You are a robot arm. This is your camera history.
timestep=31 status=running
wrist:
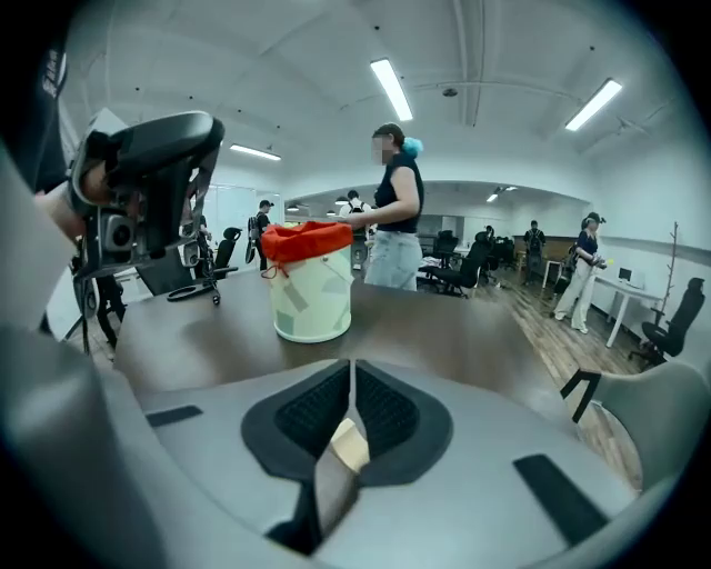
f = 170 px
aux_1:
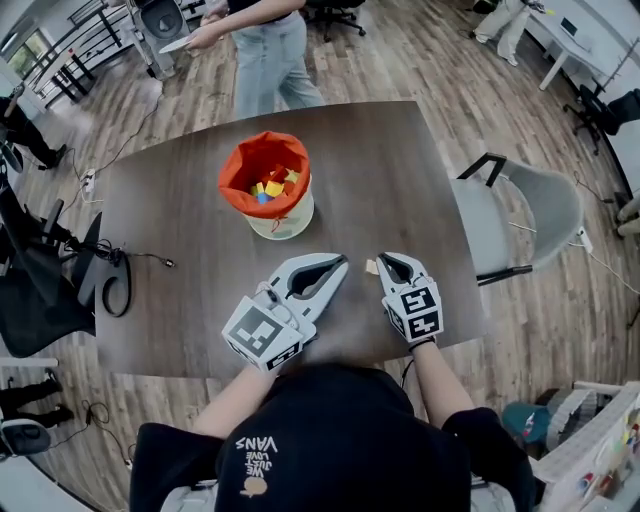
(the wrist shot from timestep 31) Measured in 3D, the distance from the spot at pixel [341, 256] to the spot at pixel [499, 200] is 6399 mm.
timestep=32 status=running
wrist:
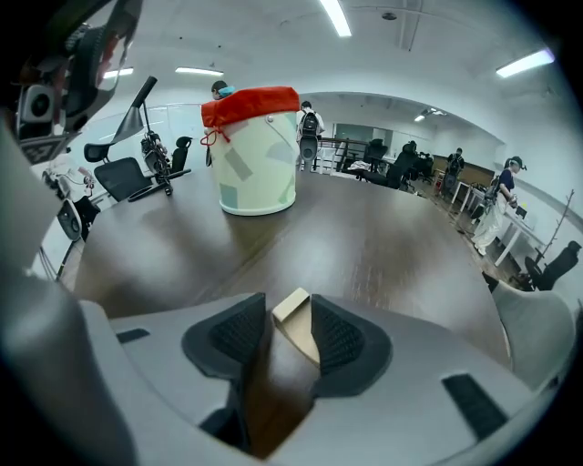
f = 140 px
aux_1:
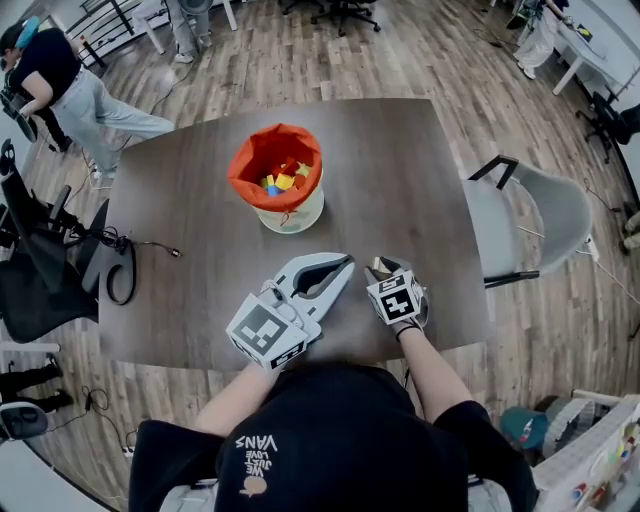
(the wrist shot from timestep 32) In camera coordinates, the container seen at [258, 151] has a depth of 194 mm.
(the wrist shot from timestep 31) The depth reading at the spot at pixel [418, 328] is 364 mm.
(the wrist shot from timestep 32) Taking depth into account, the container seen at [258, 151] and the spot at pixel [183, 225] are 199 mm apart.
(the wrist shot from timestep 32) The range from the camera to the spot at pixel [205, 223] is 236 mm.
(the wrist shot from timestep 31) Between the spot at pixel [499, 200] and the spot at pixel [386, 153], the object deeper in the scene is the spot at pixel [499, 200].
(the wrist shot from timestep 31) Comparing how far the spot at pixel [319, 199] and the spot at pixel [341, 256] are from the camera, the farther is the spot at pixel [319, 199].
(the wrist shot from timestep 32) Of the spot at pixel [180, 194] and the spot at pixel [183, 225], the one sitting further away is the spot at pixel [180, 194].
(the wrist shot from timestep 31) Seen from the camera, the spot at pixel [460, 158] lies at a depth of 2560 mm.
